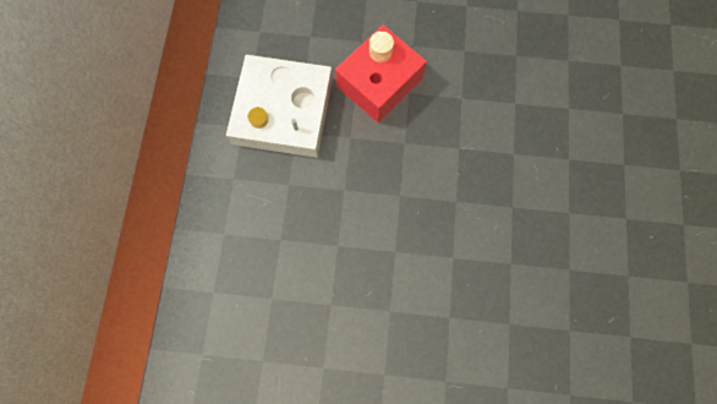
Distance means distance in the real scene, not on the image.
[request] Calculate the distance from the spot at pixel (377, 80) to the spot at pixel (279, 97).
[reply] 4 inches
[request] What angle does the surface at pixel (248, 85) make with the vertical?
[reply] 90°
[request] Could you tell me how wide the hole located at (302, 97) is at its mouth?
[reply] 1 inch
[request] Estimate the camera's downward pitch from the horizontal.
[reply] 77°
